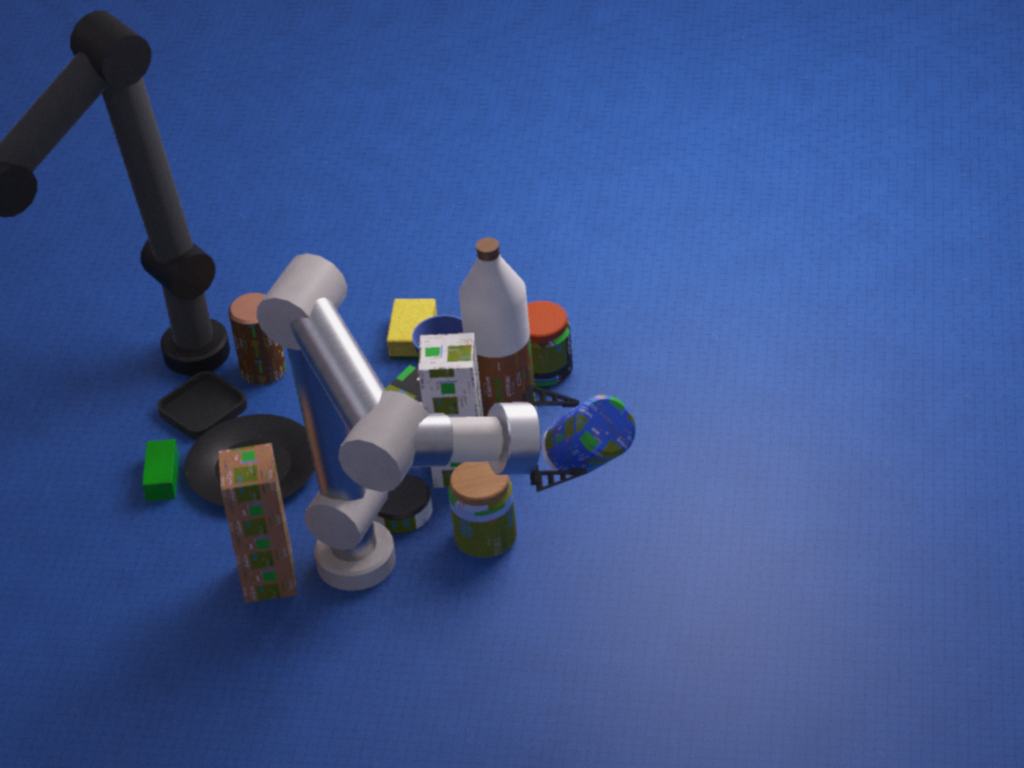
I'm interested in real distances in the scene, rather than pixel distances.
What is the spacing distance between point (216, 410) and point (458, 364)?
45.0 centimetres

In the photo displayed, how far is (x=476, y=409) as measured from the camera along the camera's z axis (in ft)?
10.324

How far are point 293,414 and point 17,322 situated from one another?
48.5 centimetres

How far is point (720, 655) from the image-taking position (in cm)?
298.9

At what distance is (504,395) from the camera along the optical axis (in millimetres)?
3242

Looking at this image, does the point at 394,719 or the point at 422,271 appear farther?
the point at 422,271

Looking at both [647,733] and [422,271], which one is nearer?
[647,733]

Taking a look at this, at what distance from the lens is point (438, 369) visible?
3.100 meters

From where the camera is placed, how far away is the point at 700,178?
370.3cm

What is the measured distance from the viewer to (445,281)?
3.564 metres

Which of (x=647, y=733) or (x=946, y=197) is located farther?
(x=946, y=197)

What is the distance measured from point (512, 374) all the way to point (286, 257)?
1.844ft

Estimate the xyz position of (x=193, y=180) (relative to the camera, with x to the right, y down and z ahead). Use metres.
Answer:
(-0.499, -0.319, 3.793)

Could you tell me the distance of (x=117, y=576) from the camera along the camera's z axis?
316.5 centimetres

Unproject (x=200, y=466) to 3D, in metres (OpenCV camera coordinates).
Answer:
(-0.424, 0.112, 3.293)

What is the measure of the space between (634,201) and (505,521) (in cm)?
75.0

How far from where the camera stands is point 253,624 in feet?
10.119

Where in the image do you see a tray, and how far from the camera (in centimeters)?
(201, 404), 339.8 centimeters
